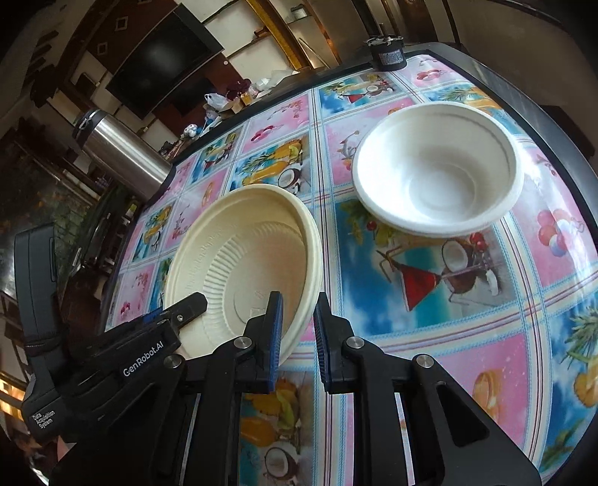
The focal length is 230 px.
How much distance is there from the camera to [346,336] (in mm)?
84

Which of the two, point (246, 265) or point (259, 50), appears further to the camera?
point (259, 50)

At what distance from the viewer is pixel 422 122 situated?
157mm

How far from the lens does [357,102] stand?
0.924 ft

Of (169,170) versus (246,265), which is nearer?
(246,265)

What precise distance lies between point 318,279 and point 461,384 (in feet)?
0.381

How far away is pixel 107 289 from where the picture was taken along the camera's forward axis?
1.443 ft

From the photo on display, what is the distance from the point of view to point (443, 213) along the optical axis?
0.153 meters

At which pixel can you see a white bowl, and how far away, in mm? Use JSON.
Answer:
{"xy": [437, 168], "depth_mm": 169}

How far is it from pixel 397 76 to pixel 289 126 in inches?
8.01

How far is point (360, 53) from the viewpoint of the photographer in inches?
55.40

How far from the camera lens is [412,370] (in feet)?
0.210

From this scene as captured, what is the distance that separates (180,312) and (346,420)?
0.142 metres

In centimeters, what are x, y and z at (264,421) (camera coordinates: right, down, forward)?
(-2.6, 14.2, 14.4)

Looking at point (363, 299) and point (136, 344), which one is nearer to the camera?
point (136, 344)

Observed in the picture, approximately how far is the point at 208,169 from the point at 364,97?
0.305m

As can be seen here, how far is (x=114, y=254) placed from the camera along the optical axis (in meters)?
1.584

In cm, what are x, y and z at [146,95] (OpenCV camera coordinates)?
(-155.8, -155.3, 163.5)
